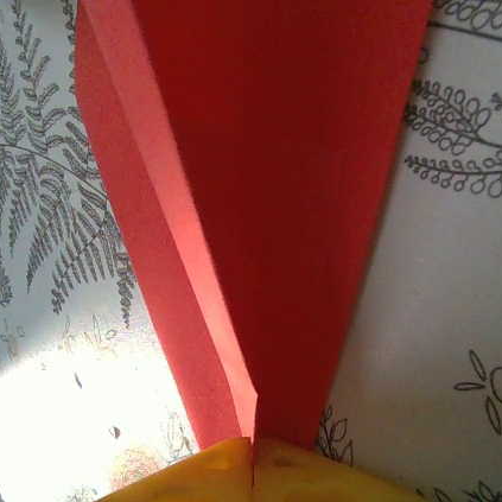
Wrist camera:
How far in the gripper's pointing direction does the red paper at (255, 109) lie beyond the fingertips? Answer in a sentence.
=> Ignoring sideways offset, the red paper at (255, 109) is ahead of the fingertips along the gripper's axis by 0.8 centimeters.
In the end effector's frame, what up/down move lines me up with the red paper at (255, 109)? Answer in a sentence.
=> For the arm to point straight at the red paper at (255, 109), its up/down shift in the end effector's frame is 6.6 centimeters up.
